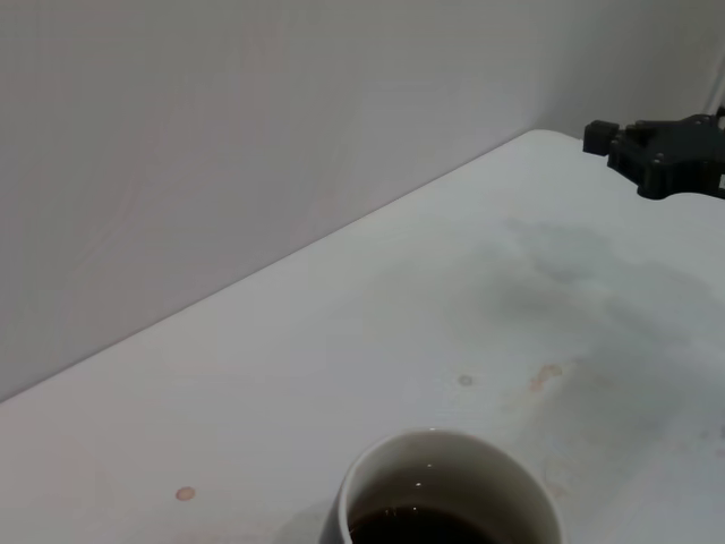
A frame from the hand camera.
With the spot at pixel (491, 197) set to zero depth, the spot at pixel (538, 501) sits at -34.6 centimetres.
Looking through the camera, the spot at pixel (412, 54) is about 50.5 centimetres away.
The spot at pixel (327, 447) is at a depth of 36.7 centimetres.
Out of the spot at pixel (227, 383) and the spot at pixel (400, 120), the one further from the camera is the spot at pixel (400, 120).
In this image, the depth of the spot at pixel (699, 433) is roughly 40.1 centimetres.
